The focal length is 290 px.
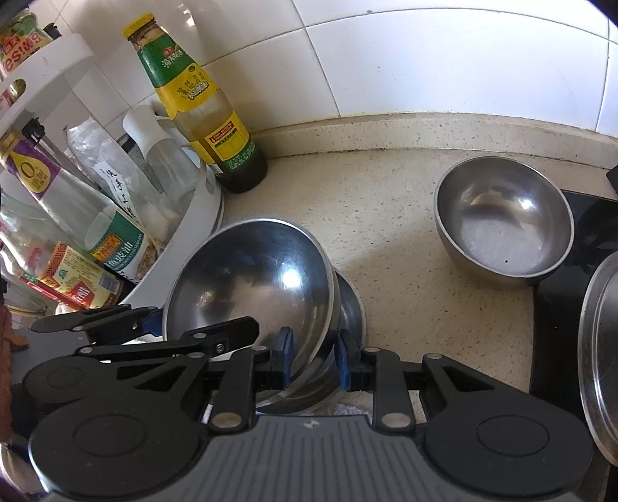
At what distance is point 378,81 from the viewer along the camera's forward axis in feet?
0.84

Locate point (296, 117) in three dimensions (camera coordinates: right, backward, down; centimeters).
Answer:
(-1.9, -32.9, -19.1)

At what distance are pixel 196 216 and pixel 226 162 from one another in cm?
7.8

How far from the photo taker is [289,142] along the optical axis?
0.35 m

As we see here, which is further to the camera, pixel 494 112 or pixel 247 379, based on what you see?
pixel 494 112

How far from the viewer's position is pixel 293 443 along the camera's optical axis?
49 millimetres

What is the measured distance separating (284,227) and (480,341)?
164mm

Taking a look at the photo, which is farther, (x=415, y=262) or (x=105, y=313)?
(x=415, y=262)

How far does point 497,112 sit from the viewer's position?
0.23 m

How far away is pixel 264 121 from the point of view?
1.142 feet

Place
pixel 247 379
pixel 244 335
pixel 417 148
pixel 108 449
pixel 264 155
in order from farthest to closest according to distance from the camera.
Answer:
pixel 264 155 → pixel 417 148 → pixel 244 335 → pixel 247 379 → pixel 108 449

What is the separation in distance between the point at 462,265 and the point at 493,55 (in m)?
0.21

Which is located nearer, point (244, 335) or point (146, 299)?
point (244, 335)

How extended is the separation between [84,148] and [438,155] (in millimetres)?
400

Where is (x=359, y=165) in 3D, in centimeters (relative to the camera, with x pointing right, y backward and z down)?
(5.7, -32.0, -12.1)

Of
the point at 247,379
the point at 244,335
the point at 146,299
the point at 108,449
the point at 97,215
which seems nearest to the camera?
the point at 108,449

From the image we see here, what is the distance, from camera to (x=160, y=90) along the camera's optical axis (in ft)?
0.77

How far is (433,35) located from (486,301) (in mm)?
246

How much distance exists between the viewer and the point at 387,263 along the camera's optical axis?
0.25 meters

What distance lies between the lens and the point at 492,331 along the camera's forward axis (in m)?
0.18

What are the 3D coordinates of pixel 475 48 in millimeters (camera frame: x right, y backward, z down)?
(156, -179, -209)

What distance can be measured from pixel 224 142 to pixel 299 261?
22.5cm

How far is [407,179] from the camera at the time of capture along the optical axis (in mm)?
285
